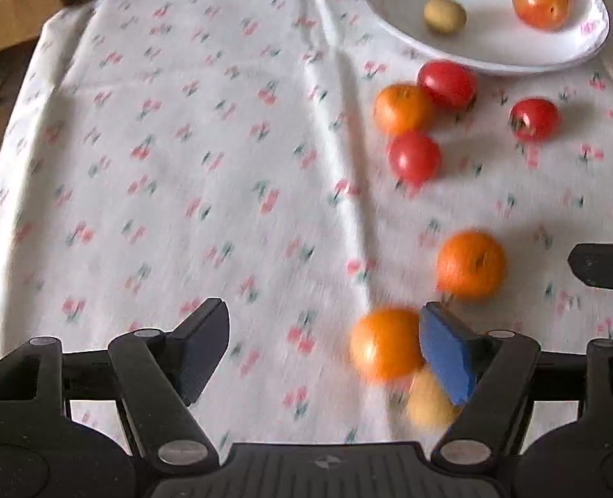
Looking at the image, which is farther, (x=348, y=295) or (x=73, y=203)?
(x=73, y=203)

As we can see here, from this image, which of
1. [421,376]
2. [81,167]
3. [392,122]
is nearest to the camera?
[421,376]

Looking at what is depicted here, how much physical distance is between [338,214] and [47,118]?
219 mm

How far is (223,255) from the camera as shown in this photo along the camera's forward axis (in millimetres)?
240

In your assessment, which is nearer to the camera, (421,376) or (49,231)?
(421,376)

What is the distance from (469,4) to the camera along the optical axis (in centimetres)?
31.2

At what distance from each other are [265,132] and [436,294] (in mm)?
137

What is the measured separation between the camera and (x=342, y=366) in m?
0.209

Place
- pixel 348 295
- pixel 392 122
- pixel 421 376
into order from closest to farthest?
pixel 421 376 → pixel 348 295 → pixel 392 122

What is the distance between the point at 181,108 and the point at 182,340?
0.225 metres

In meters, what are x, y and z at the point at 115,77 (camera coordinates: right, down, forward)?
(-0.142, -0.123, 0.316)

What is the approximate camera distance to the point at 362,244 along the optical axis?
235 mm

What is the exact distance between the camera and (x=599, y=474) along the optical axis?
0.052 meters

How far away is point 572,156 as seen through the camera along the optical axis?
0.246 meters

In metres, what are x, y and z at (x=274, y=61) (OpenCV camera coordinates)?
(-0.023, -0.126, 0.307)

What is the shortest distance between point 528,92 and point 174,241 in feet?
0.763

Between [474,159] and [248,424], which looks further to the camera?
[474,159]

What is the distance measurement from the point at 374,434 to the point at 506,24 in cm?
28.7

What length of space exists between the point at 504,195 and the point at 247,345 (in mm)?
153

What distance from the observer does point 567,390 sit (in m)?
0.084

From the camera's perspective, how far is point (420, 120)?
0.815ft

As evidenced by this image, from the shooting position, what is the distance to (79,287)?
9.35 inches

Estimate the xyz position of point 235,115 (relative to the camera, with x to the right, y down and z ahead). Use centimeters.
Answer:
(-4.5, -8.2, 28.5)
